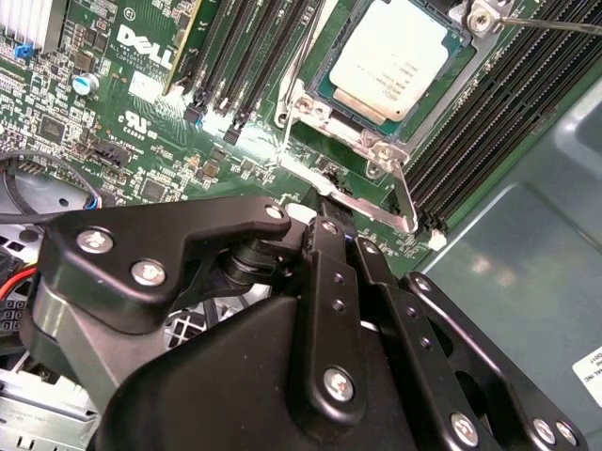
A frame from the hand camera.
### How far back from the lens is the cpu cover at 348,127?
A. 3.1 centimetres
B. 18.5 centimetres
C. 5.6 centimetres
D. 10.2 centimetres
B

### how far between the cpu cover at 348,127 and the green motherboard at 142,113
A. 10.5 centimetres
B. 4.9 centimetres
A

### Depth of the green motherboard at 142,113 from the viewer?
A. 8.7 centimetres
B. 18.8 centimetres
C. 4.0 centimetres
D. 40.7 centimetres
B

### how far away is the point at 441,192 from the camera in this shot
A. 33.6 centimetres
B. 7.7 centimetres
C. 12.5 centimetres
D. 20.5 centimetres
D

